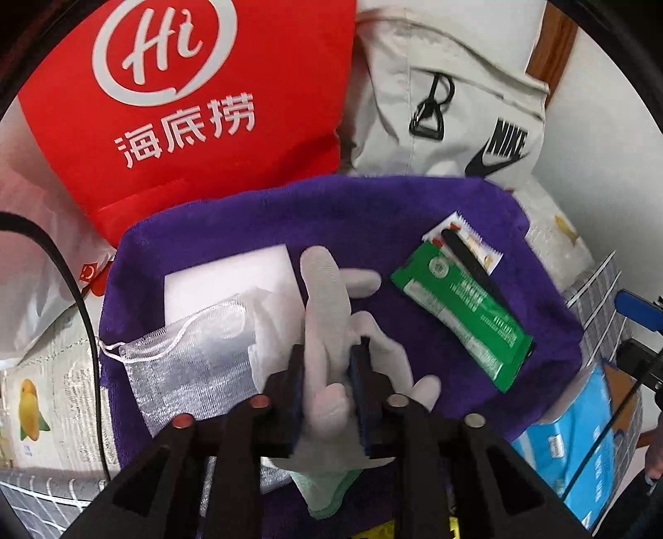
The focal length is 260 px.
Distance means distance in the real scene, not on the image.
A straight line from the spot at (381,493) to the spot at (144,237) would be 8.9 inches long.
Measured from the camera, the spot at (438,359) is 6.1 inches away.
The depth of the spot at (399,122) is 6.7 inches.
